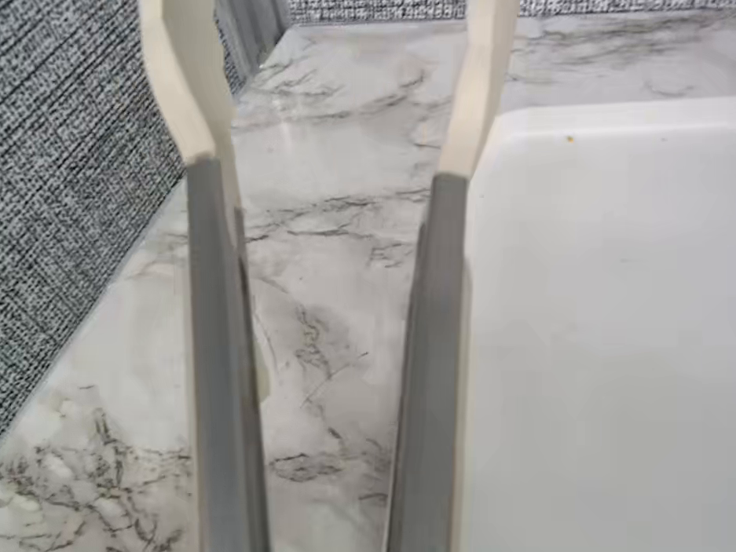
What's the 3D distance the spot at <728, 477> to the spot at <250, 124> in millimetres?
300 millimeters.
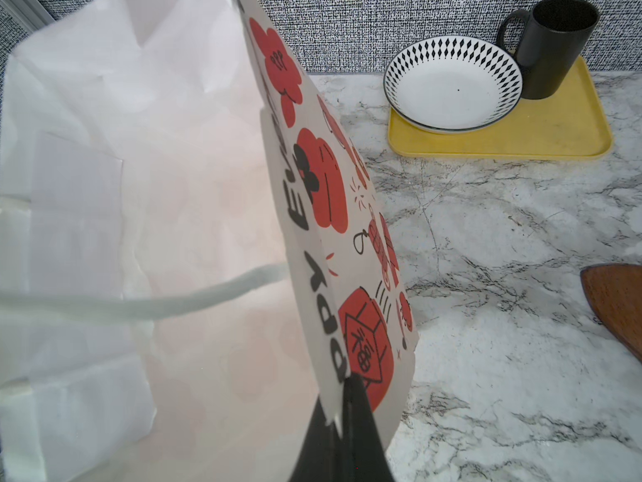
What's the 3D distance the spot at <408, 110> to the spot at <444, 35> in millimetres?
142 millimeters.
